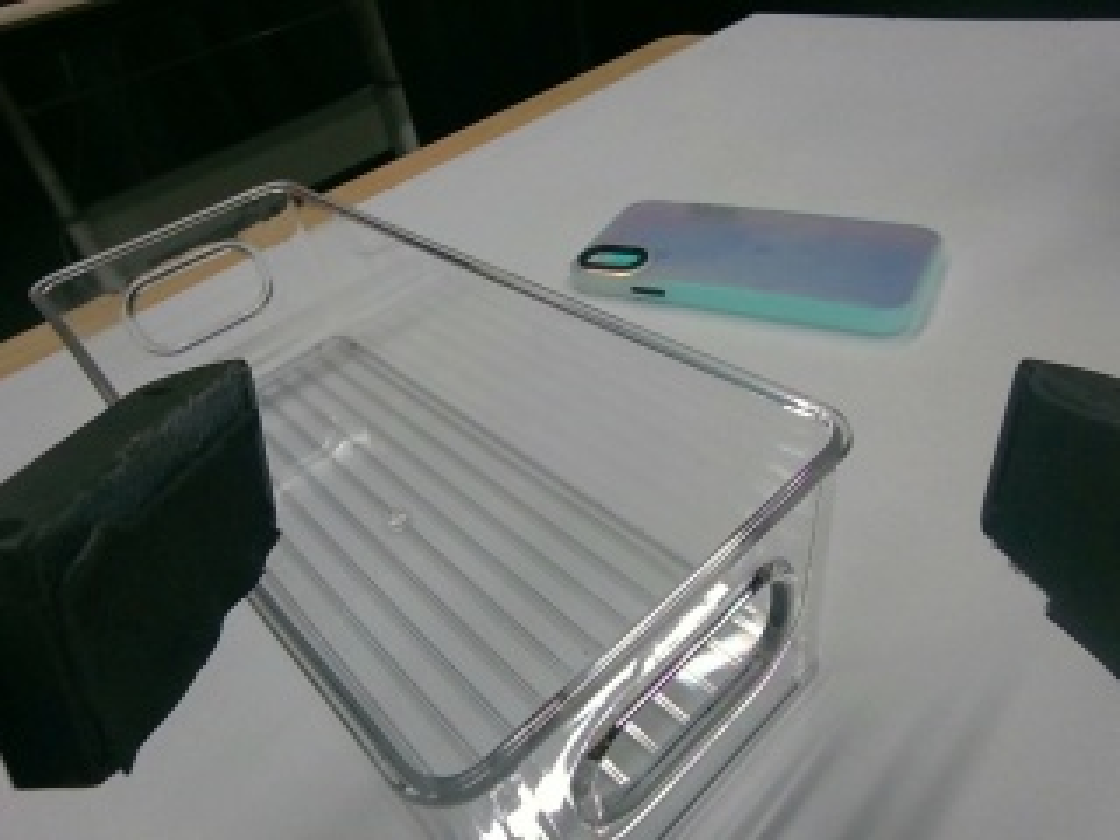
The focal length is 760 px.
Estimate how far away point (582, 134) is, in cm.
50.6
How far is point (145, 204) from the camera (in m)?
1.55
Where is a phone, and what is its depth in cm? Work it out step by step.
Location: (768, 264)
Edge pixels: (588, 243), (936, 286)
Span in the image = sqrt((936 - 588)^2 + (286 - 243)^2) = 351 px
Physical span: about 15.2 cm
Depth = focal length * physical span / span in the image = 760 * 15.2 / 351 = 32.9 cm
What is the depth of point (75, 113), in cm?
144.6
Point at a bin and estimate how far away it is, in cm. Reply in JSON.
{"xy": [498, 526], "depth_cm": 23.6}
